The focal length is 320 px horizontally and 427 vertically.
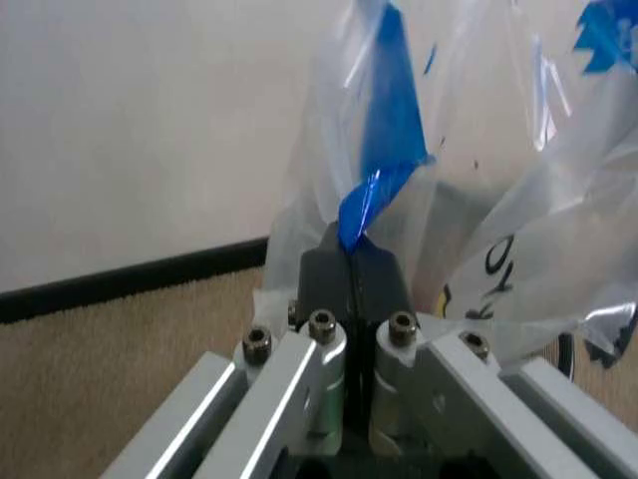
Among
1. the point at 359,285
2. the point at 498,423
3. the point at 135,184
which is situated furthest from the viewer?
the point at 135,184

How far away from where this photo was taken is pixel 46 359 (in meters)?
0.526

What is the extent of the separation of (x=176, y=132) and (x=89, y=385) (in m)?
0.325

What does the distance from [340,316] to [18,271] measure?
654mm

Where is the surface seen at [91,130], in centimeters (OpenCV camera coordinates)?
(-30.7, -11.5, 44.2)

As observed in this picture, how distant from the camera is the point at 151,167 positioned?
19.23 inches

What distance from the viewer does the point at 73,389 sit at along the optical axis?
499 mm

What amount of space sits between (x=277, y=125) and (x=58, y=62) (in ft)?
0.915

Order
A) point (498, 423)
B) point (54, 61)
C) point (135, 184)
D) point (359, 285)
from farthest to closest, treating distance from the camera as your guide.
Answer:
point (135, 184), point (54, 61), point (359, 285), point (498, 423)

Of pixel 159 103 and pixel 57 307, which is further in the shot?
pixel 57 307

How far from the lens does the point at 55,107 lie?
418mm

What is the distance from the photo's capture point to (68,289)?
1.845 ft

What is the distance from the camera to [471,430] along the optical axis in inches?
2.63

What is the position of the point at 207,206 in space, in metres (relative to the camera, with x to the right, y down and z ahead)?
(-0.180, -0.046, 0.546)

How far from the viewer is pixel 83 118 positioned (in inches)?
17.02

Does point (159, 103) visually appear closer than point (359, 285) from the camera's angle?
No

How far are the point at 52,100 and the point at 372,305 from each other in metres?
0.496

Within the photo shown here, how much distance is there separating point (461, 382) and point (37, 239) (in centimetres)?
63.8

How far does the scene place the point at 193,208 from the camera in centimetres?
54.1

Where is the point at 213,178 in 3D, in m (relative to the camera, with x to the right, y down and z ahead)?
(-0.163, -0.077, 0.522)

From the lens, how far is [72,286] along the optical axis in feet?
1.842

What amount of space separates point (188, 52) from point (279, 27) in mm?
121

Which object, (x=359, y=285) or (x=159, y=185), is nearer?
(x=359, y=285)
